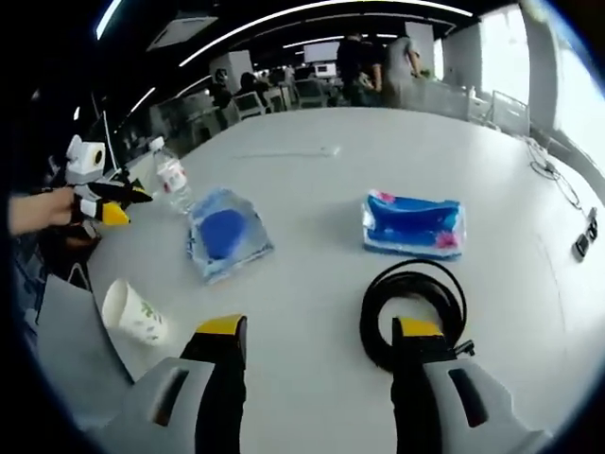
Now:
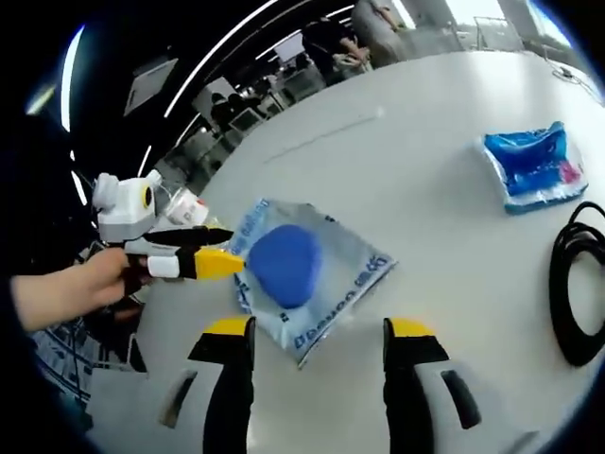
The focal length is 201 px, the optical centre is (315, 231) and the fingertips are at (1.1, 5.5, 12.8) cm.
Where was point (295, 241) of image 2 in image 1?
[232, 221]
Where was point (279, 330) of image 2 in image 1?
[204, 267]
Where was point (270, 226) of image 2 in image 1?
[222, 207]
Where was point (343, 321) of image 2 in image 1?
[236, 268]
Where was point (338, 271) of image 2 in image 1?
[246, 247]
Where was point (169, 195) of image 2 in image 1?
[165, 161]
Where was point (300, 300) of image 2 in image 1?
[220, 255]
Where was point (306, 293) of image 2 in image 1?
[225, 253]
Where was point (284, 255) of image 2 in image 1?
[222, 228]
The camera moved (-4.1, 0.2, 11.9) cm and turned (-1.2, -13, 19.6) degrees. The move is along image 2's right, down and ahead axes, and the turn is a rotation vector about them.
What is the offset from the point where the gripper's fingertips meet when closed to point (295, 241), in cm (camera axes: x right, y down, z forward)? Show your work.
Same point in image 1: (232, 221)
Lens distortion: too large to triangulate
Depth by eye ≈ 20.2 cm
Right of the camera = (x - centre x) * depth / focal length = (295 - 315) * 20.2 / 201 = -2.0 cm
Down from the camera = (y - centre y) * depth / focal length = (241 - 231) * 20.2 / 201 = 1.0 cm
From the fingertips = (right, down, depth) - fingertips = (-2.0, 1.0, 20.2) - (1.1, 5.5, 12.8) = (-3.1, -4.5, 7.4) cm
Between the fingers? no
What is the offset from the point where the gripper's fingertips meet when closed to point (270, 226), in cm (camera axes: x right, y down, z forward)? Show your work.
Same point in image 1: (222, 207)
Lens distortion: small
Corrected for the turn = (222, 207) rotated by (1.2, 13, -19.6) degrees = (269, 228)
Parallax in y = 228 - 226 = 2 px, too small to triangulate
Depth by eye ≈ 24.7 cm
Right of the camera = (x - centre x) * depth / focal length = (270 - 315) * 24.7 / 201 = -5.5 cm
Down from the camera = (y - centre y) * depth / focal length = (226 - 231) * 24.7 / 201 = -0.6 cm
From the fingertips = (right, down, depth) - fingertips = (-5.5, -0.6, 24.7) - (1.1, 5.5, 12.8) = (-6.6, -6.1, 11.9) cm
Between the fingers? no
